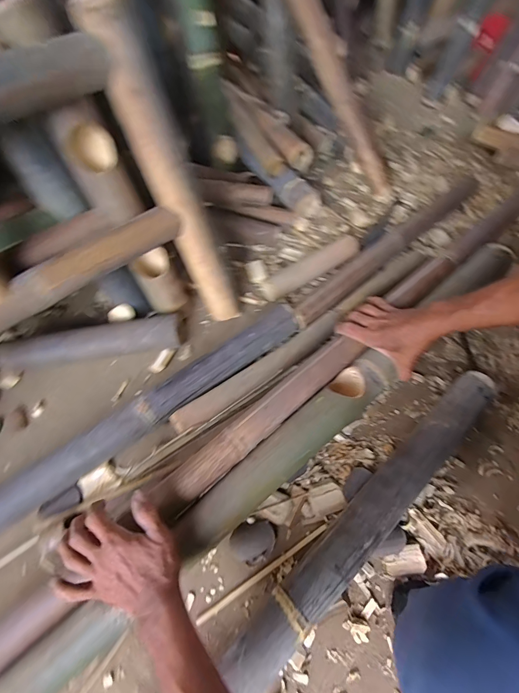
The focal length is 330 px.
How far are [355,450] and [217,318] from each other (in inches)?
15.43

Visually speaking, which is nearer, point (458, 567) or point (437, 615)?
point (437, 615)

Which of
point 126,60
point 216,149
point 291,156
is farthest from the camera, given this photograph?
point 216,149

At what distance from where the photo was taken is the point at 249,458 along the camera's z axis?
0.488 m

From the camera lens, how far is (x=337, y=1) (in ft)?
4.487

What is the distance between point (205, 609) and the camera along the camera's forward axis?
1.484ft

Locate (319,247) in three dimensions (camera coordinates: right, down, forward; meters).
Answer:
(0.150, -0.244, 0.836)

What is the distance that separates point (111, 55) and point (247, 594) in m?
0.773

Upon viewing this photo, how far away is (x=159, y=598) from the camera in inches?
13.98

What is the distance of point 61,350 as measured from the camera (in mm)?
666

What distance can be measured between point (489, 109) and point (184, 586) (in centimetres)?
145.6

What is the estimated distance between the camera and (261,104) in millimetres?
906

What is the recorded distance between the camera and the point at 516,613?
6.20 inches

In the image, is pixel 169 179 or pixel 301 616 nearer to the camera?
pixel 301 616

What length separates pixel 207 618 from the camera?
446 mm

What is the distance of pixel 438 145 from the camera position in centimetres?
104.6

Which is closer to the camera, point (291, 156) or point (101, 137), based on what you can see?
point (101, 137)

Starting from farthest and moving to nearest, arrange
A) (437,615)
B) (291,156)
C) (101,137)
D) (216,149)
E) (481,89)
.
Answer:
(481,89), (216,149), (291,156), (101,137), (437,615)

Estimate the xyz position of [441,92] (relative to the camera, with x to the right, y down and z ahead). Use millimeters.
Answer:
(623, -864, 1177)

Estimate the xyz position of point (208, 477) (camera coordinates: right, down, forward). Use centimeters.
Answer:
(-7.5, 19.5, 46.8)

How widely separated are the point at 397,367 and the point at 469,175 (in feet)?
2.514

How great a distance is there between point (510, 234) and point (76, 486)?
43.20 inches

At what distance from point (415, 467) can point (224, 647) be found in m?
0.374
